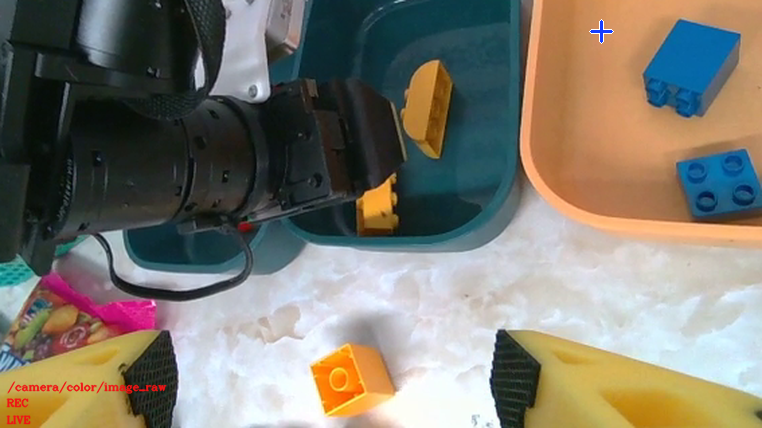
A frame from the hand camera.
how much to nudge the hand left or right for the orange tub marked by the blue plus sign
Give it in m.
0.181 m right
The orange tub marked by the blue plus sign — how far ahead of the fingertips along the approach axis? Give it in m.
0.284 m
